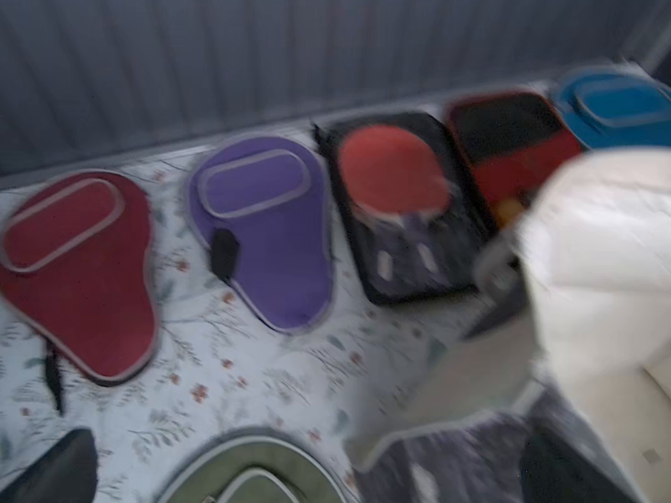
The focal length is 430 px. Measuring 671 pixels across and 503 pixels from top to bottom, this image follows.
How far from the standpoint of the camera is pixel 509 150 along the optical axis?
0.608m

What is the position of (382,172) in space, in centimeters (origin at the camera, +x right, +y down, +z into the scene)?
(6.3, -10.4, 58.8)

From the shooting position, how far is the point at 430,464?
0.317 metres

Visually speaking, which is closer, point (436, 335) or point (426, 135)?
point (436, 335)

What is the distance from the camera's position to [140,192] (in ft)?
1.774

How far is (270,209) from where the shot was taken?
22.15 inches

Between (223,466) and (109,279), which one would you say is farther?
(109,279)

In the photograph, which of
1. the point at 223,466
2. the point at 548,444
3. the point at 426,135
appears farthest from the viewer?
the point at 426,135

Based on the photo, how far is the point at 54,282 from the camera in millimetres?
481

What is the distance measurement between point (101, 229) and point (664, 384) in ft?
2.134

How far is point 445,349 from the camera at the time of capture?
0.511 m

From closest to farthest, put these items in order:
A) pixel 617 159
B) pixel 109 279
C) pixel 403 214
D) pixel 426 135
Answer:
pixel 617 159 → pixel 109 279 → pixel 403 214 → pixel 426 135

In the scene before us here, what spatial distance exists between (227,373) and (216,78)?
37.5 cm

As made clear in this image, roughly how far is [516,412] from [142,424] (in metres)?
0.383

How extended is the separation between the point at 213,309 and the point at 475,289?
1.030 feet

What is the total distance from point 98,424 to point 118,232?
0.653 feet

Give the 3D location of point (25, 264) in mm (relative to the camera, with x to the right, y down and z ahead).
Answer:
(-360, 14, 479)

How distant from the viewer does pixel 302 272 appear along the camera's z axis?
528 mm

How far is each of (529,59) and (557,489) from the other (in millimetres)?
796

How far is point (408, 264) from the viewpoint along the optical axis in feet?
1.731

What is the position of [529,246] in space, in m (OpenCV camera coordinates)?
(0.108, -0.004, 0.253)

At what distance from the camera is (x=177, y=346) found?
1.629 ft

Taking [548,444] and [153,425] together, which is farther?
[153,425]
